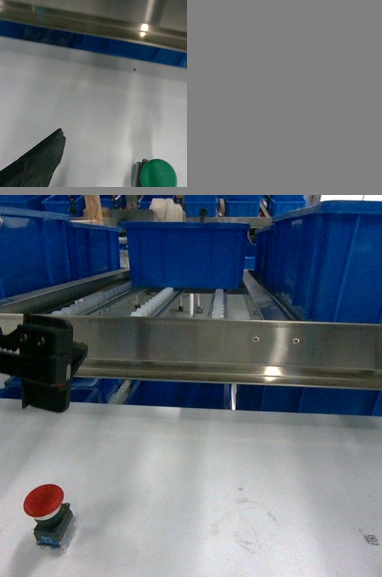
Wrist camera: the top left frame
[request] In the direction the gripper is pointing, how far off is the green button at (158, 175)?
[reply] 0.024 metres
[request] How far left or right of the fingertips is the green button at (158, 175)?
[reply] 0.034 metres right
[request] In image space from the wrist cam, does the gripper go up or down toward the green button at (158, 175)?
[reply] Down
